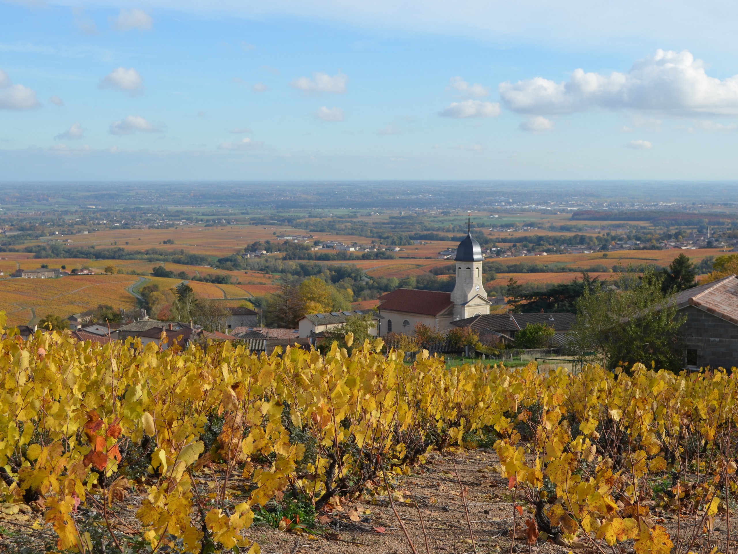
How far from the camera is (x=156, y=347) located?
854 centimetres

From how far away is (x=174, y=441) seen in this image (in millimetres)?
3920

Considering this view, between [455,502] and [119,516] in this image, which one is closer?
[119,516]

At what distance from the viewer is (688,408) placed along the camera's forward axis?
7523 mm

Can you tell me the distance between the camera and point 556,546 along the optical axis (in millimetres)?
5215

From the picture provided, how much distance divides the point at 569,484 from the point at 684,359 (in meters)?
17.5

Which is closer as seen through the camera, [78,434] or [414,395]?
[78,434]

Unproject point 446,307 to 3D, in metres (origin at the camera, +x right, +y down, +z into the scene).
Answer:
(6.15, 2.41, 52.47)

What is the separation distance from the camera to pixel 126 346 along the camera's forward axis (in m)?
8.49

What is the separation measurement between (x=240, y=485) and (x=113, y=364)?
1.91m

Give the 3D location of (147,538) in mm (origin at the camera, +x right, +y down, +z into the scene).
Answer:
(-1170, 1378, 3498)

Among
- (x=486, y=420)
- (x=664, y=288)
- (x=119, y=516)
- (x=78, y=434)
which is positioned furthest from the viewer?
(x=664, y=288)

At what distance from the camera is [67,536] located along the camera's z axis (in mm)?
2922

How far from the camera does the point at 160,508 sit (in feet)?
10.9

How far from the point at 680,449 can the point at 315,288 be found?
5937 centimetres

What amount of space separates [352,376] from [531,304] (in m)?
54.0

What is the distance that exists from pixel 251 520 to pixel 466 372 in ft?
20.2

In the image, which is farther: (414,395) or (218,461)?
(414,395)

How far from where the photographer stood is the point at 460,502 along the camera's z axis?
247 inches

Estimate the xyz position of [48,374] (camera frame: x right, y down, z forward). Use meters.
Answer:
(-2.50, 0.76, 5.17)

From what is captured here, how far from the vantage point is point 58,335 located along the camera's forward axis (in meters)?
8.88

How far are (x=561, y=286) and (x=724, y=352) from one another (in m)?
38.1

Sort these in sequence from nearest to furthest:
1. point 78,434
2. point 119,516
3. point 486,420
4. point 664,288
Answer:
point 119,516 < point 78,434 < point 486,420 < point 664,288
